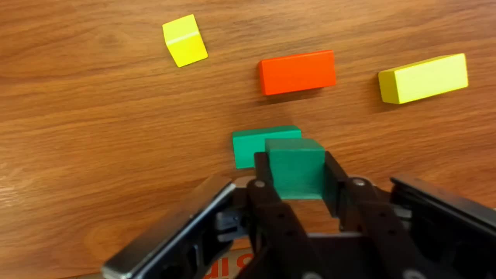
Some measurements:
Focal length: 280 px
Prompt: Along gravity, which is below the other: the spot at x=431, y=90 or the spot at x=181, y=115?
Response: The spot at x=181, y=115 is lower.

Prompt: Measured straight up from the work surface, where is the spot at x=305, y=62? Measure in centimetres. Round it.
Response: It's 3 centimeters up.

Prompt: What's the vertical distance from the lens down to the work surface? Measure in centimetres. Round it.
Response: It's 27 centimeters up.

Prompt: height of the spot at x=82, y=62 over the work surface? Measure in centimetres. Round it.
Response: It's 0 centimeters up.

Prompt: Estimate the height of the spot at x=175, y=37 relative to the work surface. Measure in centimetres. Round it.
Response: It's 2 centimeters up.

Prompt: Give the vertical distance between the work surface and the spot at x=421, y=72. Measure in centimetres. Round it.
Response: Its height is 3 centimeters.

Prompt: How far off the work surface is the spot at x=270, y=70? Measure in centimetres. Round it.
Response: It's 3 centimeters up.

